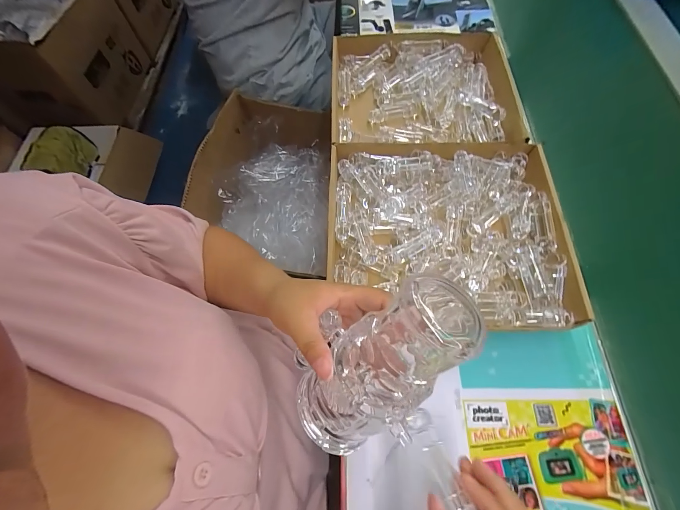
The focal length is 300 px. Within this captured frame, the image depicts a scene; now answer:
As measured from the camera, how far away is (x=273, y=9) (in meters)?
0.690

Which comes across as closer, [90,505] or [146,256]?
[90,505]

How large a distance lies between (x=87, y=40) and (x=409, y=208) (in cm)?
170.0

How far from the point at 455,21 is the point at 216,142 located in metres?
0.635

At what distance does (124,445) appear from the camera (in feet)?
0.670

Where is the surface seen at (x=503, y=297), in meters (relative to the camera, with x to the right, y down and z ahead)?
(0.206, 0.054, 0.385)

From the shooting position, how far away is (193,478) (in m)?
0.226

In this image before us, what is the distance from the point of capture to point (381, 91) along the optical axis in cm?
56.6

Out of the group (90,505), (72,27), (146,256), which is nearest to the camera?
(90,505)

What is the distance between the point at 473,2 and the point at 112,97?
1562 millimetres

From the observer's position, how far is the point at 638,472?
13.41 inches

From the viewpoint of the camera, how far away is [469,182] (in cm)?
45.6

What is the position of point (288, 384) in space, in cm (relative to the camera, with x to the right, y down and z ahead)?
(-7.4, 18.9, 44.5)

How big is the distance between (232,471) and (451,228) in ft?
1.262

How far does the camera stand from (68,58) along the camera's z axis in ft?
4.342

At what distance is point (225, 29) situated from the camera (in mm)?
687

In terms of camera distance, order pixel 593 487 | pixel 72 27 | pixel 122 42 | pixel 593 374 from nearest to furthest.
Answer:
pixel 593 487 < pixel 593 374 < pixel 72 27 < pixel 122 42

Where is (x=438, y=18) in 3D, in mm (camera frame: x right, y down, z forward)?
(216, -519, 668)

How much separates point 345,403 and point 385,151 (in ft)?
1.229

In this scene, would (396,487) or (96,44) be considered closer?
(396,487)

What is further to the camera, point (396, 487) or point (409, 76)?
point (409, 76)

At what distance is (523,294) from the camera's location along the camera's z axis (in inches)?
15.20

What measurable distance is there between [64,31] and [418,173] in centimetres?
170.6
